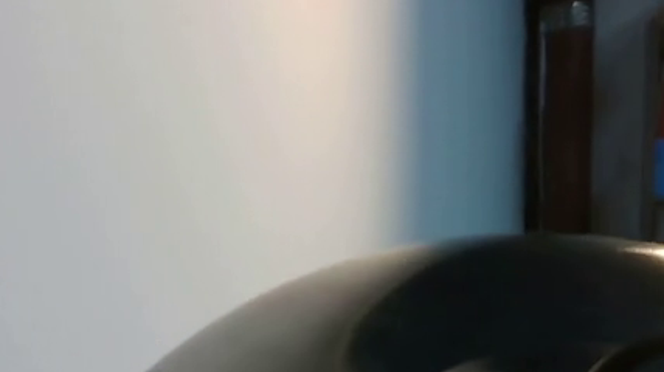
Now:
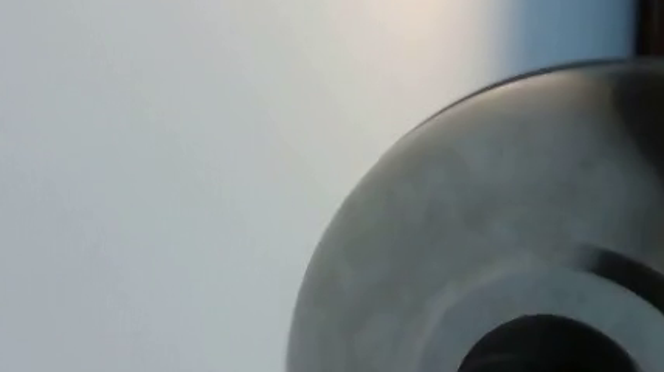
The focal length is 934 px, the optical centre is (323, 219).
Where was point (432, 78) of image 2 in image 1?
[332, 232]
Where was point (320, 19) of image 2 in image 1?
[217, 172]
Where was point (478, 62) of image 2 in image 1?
[378, 218]
